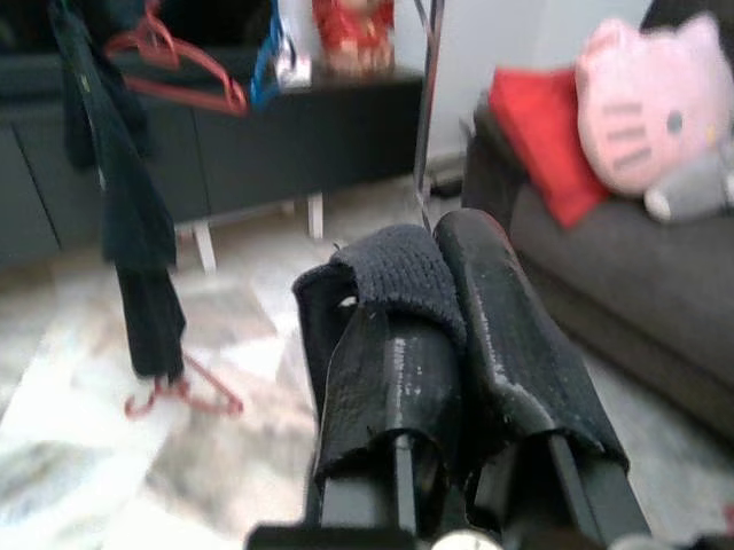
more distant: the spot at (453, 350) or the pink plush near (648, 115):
pink plush near (648, 115)
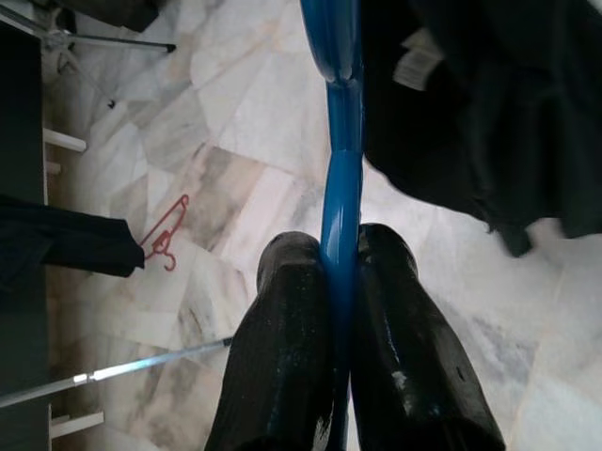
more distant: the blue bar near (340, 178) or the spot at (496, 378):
spot at (496, 378)
